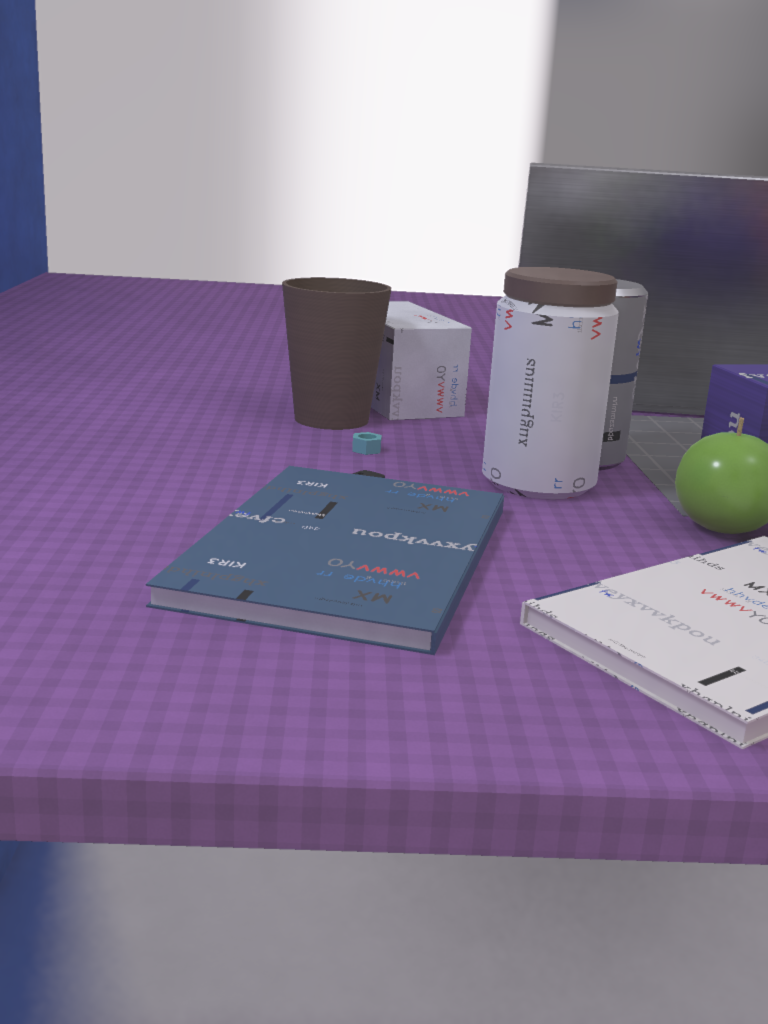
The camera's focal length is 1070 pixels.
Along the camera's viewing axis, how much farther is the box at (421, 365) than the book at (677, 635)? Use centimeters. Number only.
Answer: 35.4
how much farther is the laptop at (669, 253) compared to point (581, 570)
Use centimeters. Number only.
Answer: 25.8
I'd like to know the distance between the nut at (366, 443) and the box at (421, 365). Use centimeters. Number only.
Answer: 11.5
